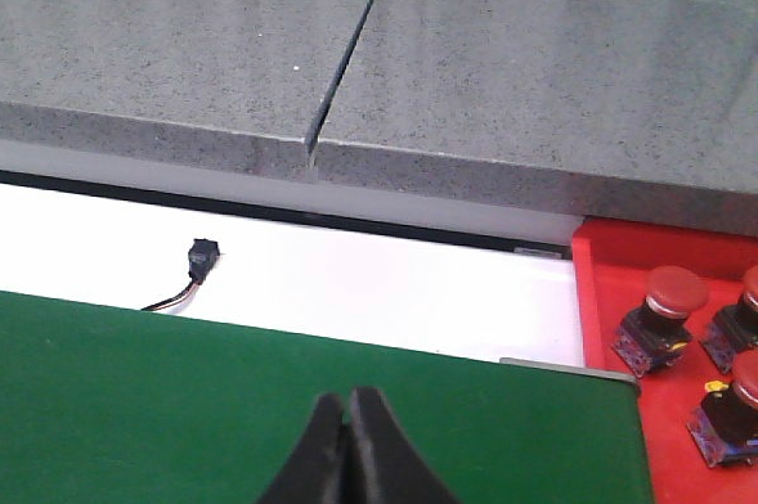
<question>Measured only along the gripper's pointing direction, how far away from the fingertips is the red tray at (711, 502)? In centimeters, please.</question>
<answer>21</answer>
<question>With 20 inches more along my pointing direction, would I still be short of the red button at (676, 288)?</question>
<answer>no</answer>
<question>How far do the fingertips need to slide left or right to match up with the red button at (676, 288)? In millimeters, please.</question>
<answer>right by 205</answer>
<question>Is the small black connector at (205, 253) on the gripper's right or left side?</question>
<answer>left</answer>
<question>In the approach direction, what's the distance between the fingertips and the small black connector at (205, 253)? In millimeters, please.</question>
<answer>385</answer>
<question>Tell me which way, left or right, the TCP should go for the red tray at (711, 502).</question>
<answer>right</answer>
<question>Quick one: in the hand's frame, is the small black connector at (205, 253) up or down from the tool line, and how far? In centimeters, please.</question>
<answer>down by 10</answer>
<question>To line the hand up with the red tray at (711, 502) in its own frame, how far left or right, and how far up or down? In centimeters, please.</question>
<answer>right by 22, down by 19</answer>
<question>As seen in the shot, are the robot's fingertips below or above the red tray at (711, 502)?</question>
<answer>above</answer>
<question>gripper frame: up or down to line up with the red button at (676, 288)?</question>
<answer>down</answer>
